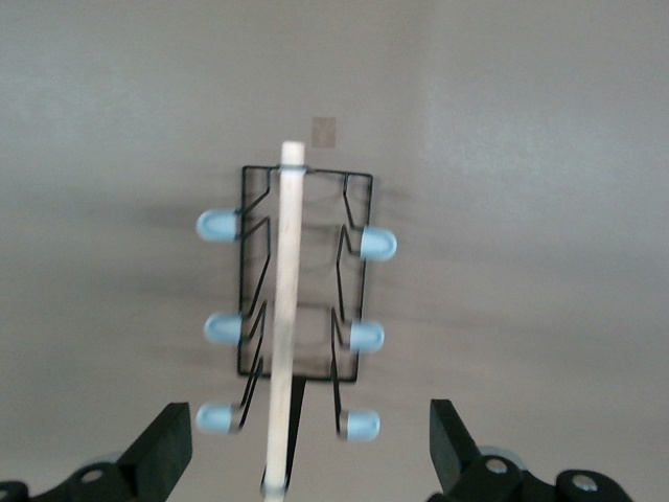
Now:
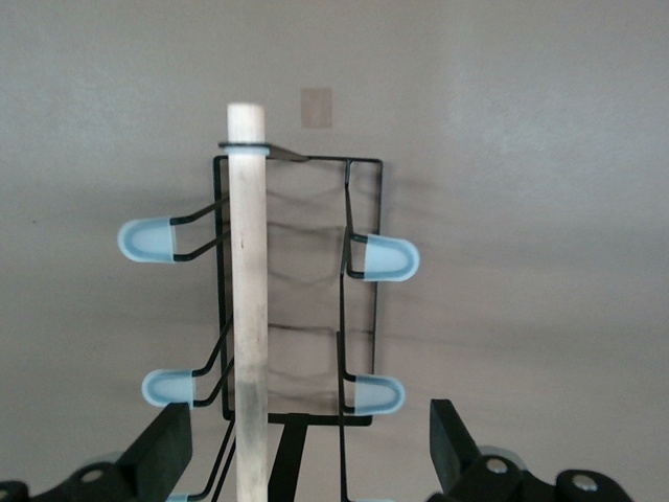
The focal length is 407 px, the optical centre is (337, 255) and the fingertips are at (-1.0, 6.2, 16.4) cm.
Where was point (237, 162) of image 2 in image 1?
[287, 176]
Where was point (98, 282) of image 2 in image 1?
[141, 262]
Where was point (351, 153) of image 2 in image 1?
[349, 168]
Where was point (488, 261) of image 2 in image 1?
[451, 257]
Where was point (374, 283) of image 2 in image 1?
[362, 271]
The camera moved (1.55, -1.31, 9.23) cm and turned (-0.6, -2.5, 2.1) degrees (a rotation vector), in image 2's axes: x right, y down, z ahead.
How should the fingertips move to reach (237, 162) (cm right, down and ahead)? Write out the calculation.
Match in image 1: (287, 176)
Lens distortion: small
Corrected for the turn = (287, 176) rotated by (0.6, 2.5, -2.1) degrees = (302, 173)
Parallax in x = 302 - 237 = 65 px
Pixels from centre = 302 - 337 = -35 px
Depth = (focal length * move right - pixels from centre * move ahead) / parallax = (407 * 1.55 - (-35) * 9.23) / 65 = (630.85 - (-323.05)) / 65 = 953.9 / 65 = 14.7 cm
Right of the camera = (x - centre x) * depth / focal length = (237 - 337) * 14.7 / 407 = -3.6 cm
Down from the camera = (y - centre y) * depth / focal length = (162 - 255) * 14.7 / 407 = -3.4 cm
From the fingertips = (right, down, depth) - fingertips = (-3.6, -3.4, 14.7) - (-1.0, 6.2, 16.4) = (-2.6, -9.6, -1.7) cm
Between the fingers? no
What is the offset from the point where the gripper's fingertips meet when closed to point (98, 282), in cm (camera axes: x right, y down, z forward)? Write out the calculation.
Match in image 1: (141, 262)
Lens distortion: small
Corrected for the turn = (141, 262) rotated by (0.6, 2.5, -2.1) degrees = (163, 264)
Parallax in x = 163 - 98 = 65 px
Pixels from centre = 163 - 337 = -174 px
Depth = (focal length * move right - pixels from centre * move ahead) / parallax = (407 * 1.55 - (-174) * 9.23) / 65 = (630.85 - (-1606.02)) / 65 = 2236.87 / 65 = 34.4 cm
Right of the camera: about -20.4 cm
Down from the camera: about 2.3 cm
From the fingertips = (right, down, depth) - fingertips = (-20.4, 2.3, 34.4) - (-1.0, 6.2, 16.4) = (-19.4, -3.9, 18.0) cm
Between the fingers? no
